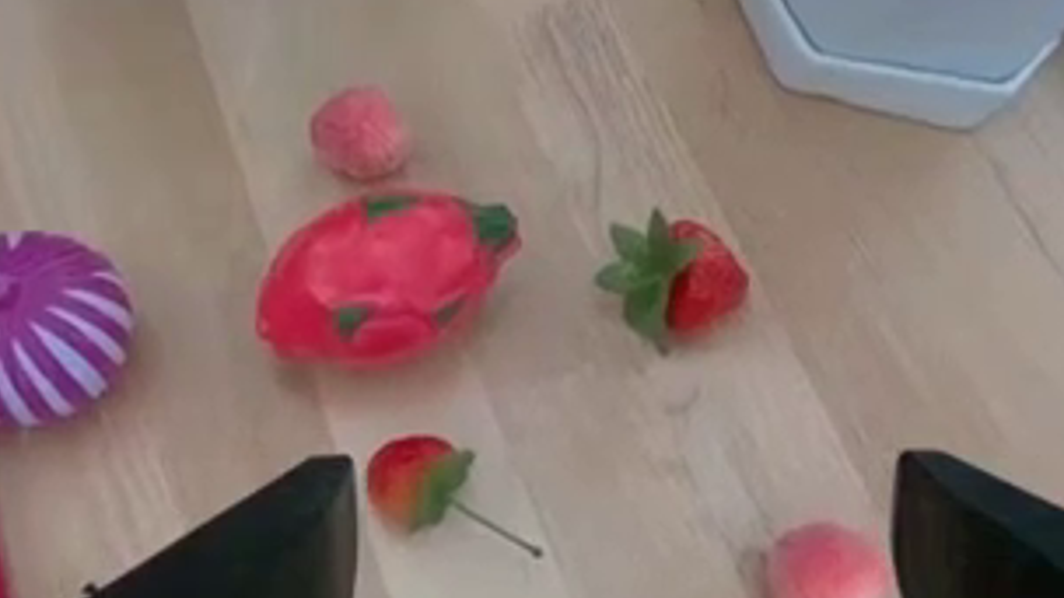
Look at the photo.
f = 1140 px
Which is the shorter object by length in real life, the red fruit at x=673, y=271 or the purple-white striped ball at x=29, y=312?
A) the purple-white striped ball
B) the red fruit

B

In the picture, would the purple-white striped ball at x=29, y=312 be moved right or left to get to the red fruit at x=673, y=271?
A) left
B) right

B

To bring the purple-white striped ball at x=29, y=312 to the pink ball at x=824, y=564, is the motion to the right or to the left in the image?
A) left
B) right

B

